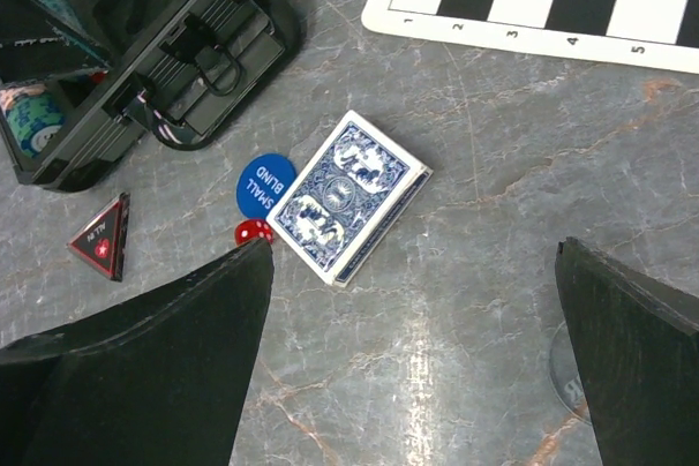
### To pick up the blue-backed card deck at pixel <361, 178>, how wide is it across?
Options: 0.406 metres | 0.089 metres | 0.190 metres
0.089 metres

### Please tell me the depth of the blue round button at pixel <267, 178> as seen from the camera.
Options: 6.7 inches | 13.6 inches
13.6 inches

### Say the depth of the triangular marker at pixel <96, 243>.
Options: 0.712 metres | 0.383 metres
0.383 metres

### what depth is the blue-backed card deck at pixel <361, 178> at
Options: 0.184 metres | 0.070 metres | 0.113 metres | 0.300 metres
0.300 metres

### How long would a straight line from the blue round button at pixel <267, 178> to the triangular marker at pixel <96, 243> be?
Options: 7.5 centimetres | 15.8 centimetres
15.8 centimetres

